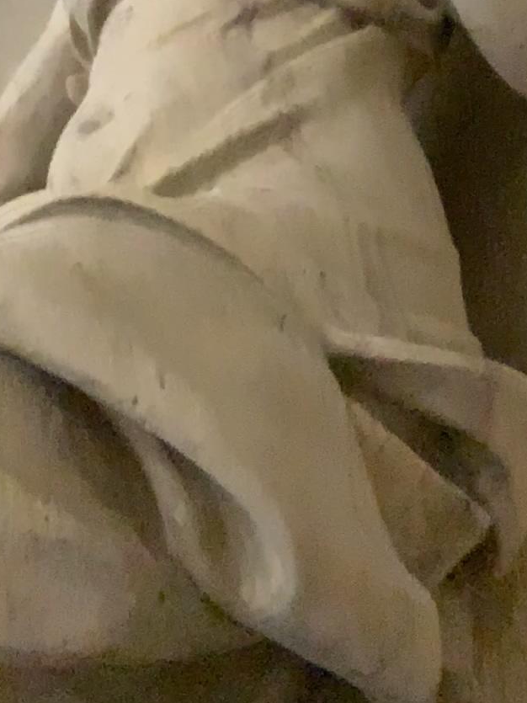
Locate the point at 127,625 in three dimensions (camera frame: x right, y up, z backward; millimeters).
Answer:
(-113, -226, -1177)

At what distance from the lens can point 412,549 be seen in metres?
1.42

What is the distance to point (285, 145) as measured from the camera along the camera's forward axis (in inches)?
69.4

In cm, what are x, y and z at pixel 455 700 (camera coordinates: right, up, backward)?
(21, -38, -156)

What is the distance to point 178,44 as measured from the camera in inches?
76.2

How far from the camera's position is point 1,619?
1134mm

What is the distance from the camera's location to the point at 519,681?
64.2 inches

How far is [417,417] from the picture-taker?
145cm

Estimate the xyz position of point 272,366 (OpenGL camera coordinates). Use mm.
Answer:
(9, -14, -1342)

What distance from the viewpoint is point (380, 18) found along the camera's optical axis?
205 cm

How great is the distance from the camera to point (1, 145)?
7.97 feet

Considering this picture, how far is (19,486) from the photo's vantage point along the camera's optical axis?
3.78 feet
